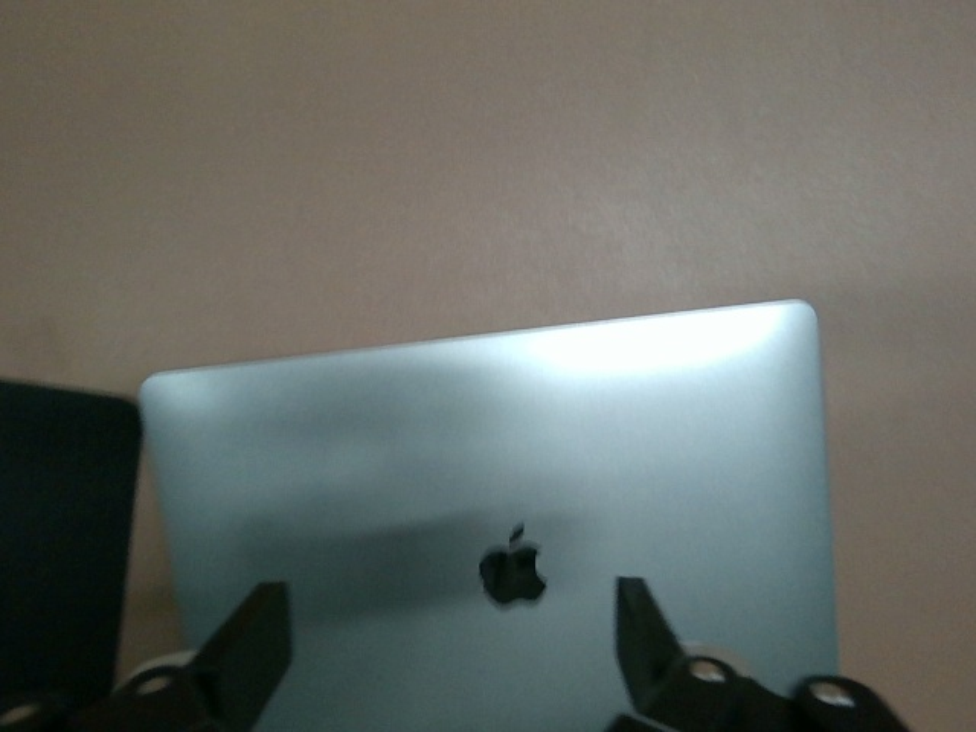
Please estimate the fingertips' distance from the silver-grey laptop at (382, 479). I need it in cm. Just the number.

11.1

